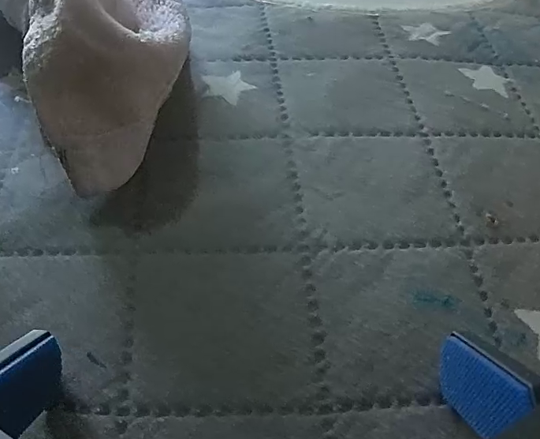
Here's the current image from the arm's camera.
Could you figure out which of the spot at (194, 88) and the spot at (443, 266) is farther away?
Answer:
spot at (194, 88)
From this vantage point, how far off is the spot at (101, 209)? In mm, please. Leave out the unit.
Answer:
188
The spot at (70, 41) and the spot at (268, 72): which is further from the camera?
Answer:
spot at (268, 72)
